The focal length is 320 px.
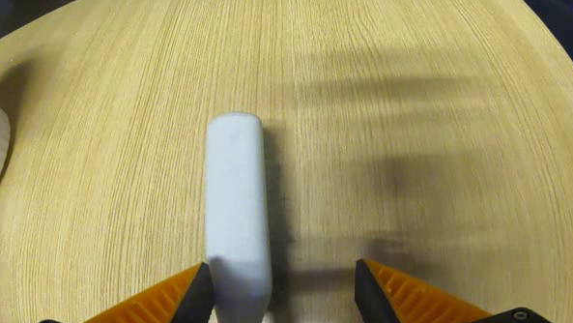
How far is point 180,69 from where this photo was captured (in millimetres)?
277

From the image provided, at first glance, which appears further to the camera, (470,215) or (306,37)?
(306,37)

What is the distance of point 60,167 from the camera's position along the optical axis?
25.8cm

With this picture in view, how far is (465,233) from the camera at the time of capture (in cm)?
18.2

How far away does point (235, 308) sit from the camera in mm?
149

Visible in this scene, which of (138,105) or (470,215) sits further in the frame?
(138,105)

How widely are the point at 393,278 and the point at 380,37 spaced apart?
23.2 cm

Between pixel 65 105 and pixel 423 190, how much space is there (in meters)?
0.379

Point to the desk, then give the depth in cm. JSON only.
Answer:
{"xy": [424, 102], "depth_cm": 22.5}

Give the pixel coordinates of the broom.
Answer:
[239,218]

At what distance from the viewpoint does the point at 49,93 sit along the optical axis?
0.309 meters

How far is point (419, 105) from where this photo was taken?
22.4 cm

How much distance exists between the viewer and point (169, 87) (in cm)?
27.0

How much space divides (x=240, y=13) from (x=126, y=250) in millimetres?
288

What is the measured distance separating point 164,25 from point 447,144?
32.9cm

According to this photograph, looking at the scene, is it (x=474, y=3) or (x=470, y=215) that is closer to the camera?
(x=470, y=215)

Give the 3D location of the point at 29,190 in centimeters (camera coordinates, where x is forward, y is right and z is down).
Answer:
(25.4, -28.1, 4.5)

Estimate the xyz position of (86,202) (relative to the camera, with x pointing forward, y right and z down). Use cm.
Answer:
(23.6, -17.9, 4.6)

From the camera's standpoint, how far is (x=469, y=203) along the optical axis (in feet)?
0.620
